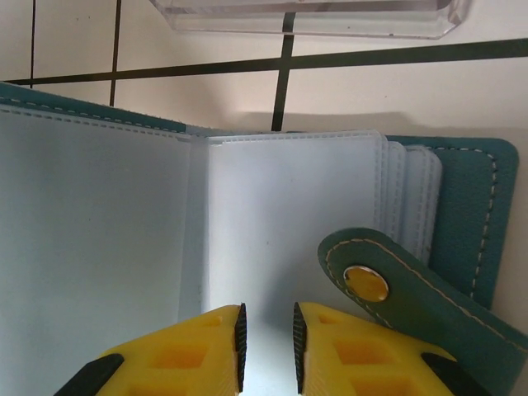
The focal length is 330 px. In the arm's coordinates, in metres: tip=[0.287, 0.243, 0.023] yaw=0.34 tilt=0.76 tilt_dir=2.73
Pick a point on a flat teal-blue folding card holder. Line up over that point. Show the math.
Flat teal-blue folding card holder: pixel (280, 231)
Going straight down, the gripper lands at: (282, 316)
Gap right in the image ≈ 0.001 m
Gap up in the image ≈ 0.025 m
Image right, in the arm's axes = (cos(yaw), sin(yaw)) = (cos(0.34), sin(0.34)) = (0.943, 0.333)
Image up, in the arm's axes = (-sin(yaw), cos(yaw)) = (-0.333, 0.943)
Move = gap right × image right + gap up × image up = 0.001 × (0.943, 0.333) + 0.025 × (-0.333, 0.943) = (-0.007, 0.024) m
Goal = tip + move = (0.287, 0.243) + (-0.007, 0.024) = (0.280, 0.267) m
Length of the move = √((-0.007)² + 0.024²) = 0.025 m
Already lined up (within 0.02 m)? 0.025 ≥ 0.02, so no
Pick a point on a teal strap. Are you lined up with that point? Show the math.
Teal strap: pixel (412, 309)
Going straight down, the gripper lands at: (282, 316)
Gap right in the image ≈ 0.040 m
Gap up in the image ≈ 0.010 m
Image right, in the arm's axes = (cos(yaw), sin(yaw)) = (cos(0.34), sin(0.34)) = (0.943, 0.333)
Image up, in the arm's axes = (-sin(yaw), cos(yaw)) = (-0.333, 0.943)
Move = gap right × image right + gap up × image up = 0.040 × (0.943, 0.333) + 0.010 × (-0.333, 0.943) = (0.034, 0.023) m
Goal = tip + move = (0.287, 0.243) + (0.034, 0.023) = (0.321, 0.266) m
Length of the move = √(0.034² + 0.023²) = 0.041 m
Lined up (within 0.02 m)? 0.041 ≥ 0.02, so no
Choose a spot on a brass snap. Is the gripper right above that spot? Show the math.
Brass snap: pixel (367, 282)
Going straight down, the gripper lands at: (282, 316)
Gap right in the image ≈ 0.031 m
Gap up in the image ≈ 0.017 m
Image right, in the arm's axes = (cos(yaw), sin(yaw)) = (cos(0.34), sin(0.34)) = (0.943, 0.333)
Image up, in the arm's axes = (-sin(yaw), cos(yaw)) = (-0.333, 0.943)
Move = gap right × image right + gap up × image up = 0.031 × (0.943, 0.333) + 0.017 × (-0.333, 0.943) = (0.024, 0.026) m
Goal = tip + move = (0.287, 0.243) + (0.024, 0.026) = (0.311, 0.269) m
Length of the move = √(0.024² + 0.026²) = 0.035 m
Lined up (within 0.02 m)? 0.035 ≥ 0.02, so no
